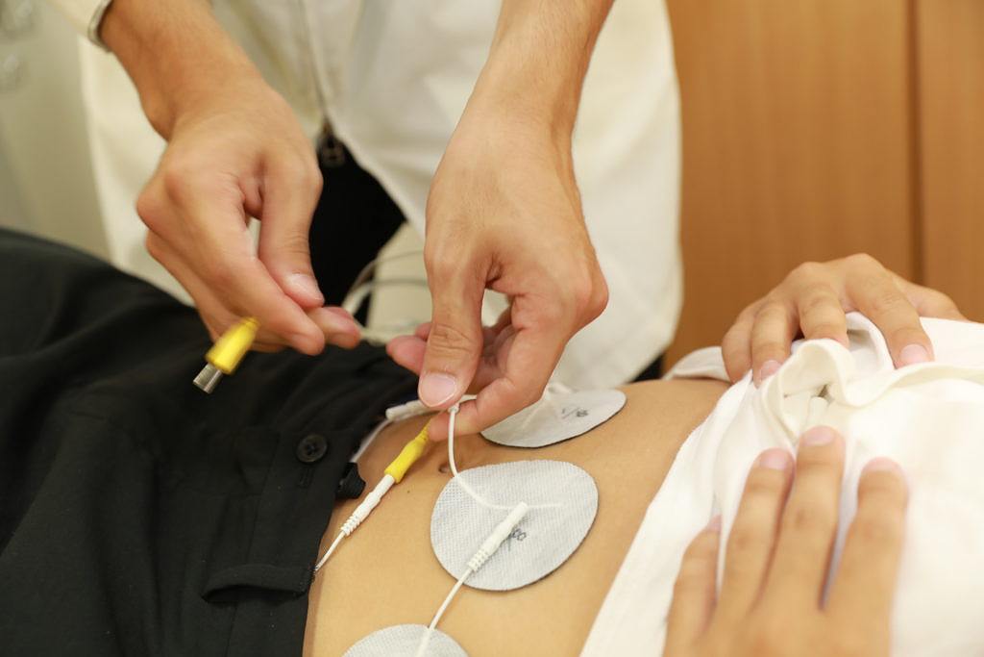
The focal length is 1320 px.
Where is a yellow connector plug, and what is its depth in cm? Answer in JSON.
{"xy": [228, 353], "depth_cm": 59.7}
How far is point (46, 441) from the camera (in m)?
0.638
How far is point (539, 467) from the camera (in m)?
0.604
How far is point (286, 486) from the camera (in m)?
0.625
